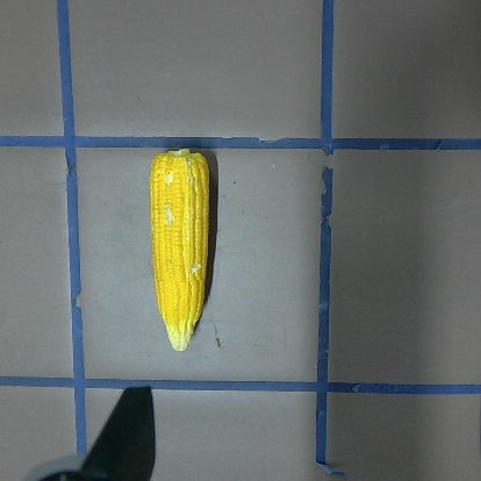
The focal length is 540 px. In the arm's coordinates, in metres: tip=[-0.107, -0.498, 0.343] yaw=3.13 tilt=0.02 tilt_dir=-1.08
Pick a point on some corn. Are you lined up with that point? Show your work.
Corn: pixel (179, 178)
Going straight down, the gripper lands at: (291, 230)
Gap right in the image ≈ -0.094 m
Gap up in the image ≈ 0.054 m
Image right, in the arm's axes = (cos(yaw), sin(yaw)) = (cos(3.13), sin(3.13)) = (-1.000, 0.012)
Image up, in the arm's axes = (-sin(yaw), cos(yaw)) = (-0.012, -1.000)
Move = gap right × image right + gap up × image up = -0.094 × (-1.000, 0.012) + 0.054 × (-0.012, -1.000) = (0.093, -0.055) m
Target = tip + move = (-0.107, -0.498) + (0.093, -0.055) = (-0.014, -0.553) m
Length of the move = √(0.093² + (-0.055)²) = 0.108 m
Lined up (within 0.02 m)? 0.108 ≥ 0.02, so no
